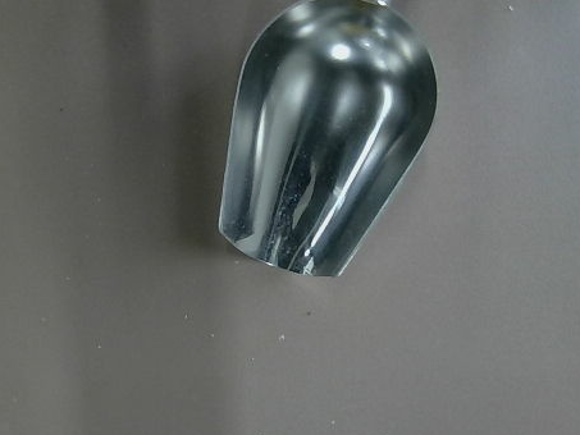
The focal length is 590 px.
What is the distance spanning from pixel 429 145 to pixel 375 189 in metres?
0.045

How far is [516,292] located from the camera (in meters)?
0.338

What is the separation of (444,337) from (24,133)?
26.8 cm

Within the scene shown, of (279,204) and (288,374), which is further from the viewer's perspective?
(288,374)

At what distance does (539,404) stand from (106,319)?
0.830 ft

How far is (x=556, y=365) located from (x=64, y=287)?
28.5cm

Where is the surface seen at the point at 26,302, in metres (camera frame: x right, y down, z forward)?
(-0.155, 0.050, 0.345)

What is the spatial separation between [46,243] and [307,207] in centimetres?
15.5

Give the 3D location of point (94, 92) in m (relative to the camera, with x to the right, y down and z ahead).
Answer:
(-0.112, -0.071, 0.333)

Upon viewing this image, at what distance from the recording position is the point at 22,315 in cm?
34.5

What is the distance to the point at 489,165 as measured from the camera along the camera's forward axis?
13.08 inches

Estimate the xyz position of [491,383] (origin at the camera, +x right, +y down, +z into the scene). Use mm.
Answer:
(114, 94, 343)

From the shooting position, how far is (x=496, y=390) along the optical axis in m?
0.344

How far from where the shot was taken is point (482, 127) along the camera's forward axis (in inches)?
13.00

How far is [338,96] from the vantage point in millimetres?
299

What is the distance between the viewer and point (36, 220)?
0.341 meters

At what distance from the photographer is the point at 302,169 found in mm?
310

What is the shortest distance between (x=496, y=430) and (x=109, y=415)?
0.736 ft

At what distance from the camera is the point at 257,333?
34.4cm
